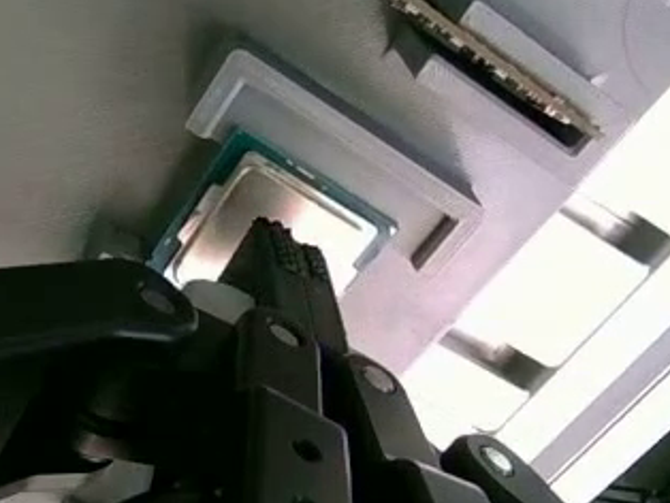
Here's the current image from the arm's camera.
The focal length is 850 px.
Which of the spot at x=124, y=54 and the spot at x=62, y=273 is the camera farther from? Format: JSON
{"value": "spot at x=124, y=54"}
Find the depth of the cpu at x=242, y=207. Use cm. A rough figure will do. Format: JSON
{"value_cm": 16}
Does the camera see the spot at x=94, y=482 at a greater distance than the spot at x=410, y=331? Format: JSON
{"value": false}
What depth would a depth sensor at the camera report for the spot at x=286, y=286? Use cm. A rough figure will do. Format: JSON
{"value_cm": 14}
